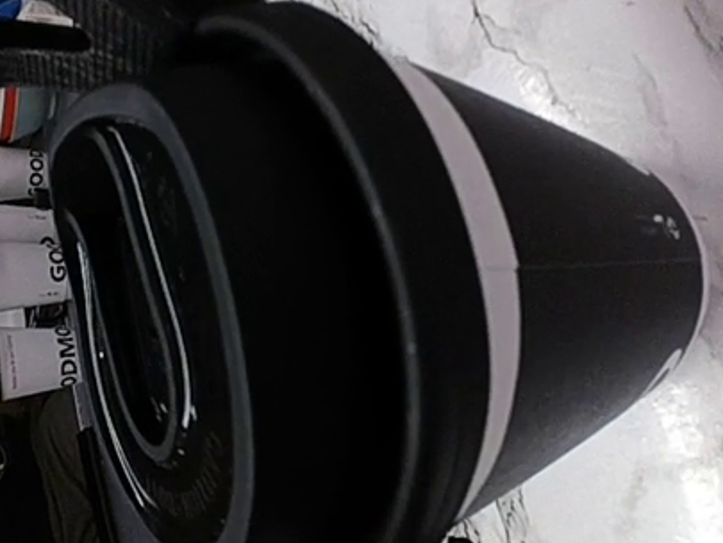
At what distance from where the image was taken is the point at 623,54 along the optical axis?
14.7 cm

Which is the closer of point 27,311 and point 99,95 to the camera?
point 99,95

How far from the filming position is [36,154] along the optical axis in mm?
757

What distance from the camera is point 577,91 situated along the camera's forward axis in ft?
0.526

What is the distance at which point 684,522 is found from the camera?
13.8 cm

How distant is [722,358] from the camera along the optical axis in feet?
0.431

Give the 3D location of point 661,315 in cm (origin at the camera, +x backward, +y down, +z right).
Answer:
(-10.4, 0.8, 5.5)

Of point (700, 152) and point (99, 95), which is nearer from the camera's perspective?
point (99, 95)

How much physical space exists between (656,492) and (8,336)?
62.6 centimetres

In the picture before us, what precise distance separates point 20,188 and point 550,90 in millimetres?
771

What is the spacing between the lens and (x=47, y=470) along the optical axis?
0.875 metres

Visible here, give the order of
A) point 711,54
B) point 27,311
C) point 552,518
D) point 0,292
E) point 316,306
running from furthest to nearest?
point 27,311
point 0,292
point 552,518
point 711,54
point 316,306

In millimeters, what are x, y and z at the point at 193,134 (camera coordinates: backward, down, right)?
(-62, -14, -17)

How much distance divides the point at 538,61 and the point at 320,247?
0.443 feet

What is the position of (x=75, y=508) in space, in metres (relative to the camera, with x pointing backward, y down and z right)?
(-0.812, 0.359, -0.426)

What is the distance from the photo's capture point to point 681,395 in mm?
140

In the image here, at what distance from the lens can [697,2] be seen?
12.9 centimetres

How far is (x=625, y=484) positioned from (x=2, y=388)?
0.610 metres

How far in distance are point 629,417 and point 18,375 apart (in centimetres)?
60.8

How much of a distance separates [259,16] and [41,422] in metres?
1.009

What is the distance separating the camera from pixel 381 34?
0.224 meters

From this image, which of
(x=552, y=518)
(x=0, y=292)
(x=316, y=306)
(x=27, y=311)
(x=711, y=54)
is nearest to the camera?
(x=316, y=306)
